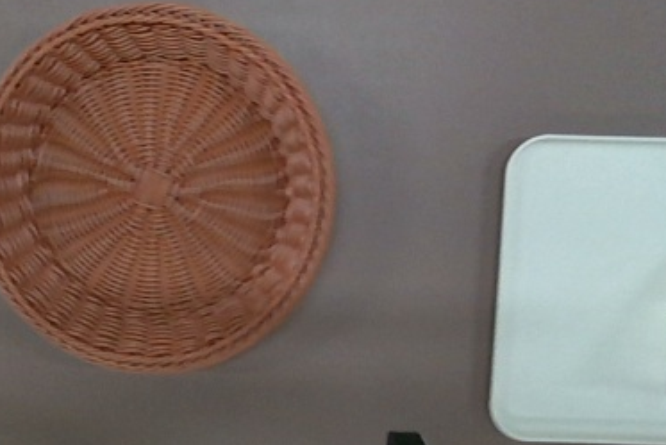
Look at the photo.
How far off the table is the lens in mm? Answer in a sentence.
It's 598 mm up.
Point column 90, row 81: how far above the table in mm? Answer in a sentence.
Its height is 17 mm.
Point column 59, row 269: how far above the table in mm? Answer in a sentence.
It's 16 mm up.
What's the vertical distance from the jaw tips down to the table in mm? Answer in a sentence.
The drop is 442 mm.
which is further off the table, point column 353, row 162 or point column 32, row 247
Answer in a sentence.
It's point column 32, row 247.
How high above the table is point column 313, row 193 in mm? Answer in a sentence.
It's 49 mm up.
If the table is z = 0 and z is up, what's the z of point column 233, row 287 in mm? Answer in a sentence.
Its height is 21 mm.
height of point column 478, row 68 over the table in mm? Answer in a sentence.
It's 0 mm up.
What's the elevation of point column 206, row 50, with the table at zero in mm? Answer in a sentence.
Its height is 36 mm.
